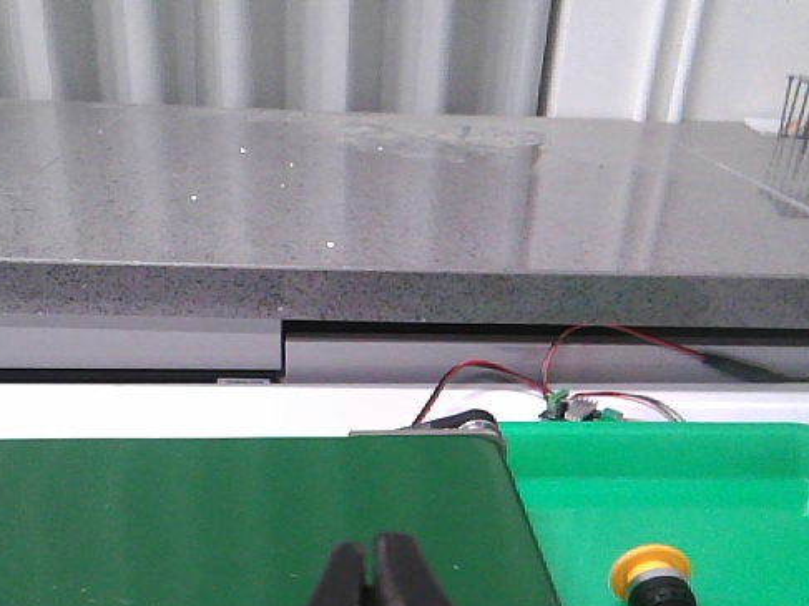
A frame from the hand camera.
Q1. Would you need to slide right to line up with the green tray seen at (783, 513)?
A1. yes

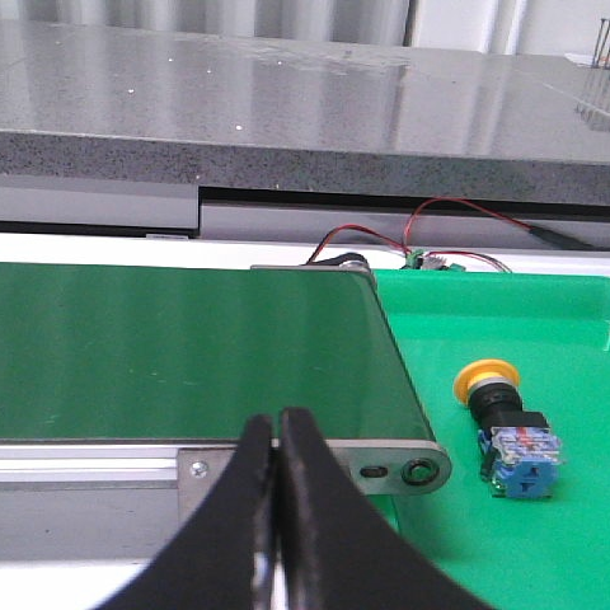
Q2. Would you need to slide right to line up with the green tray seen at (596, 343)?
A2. yes

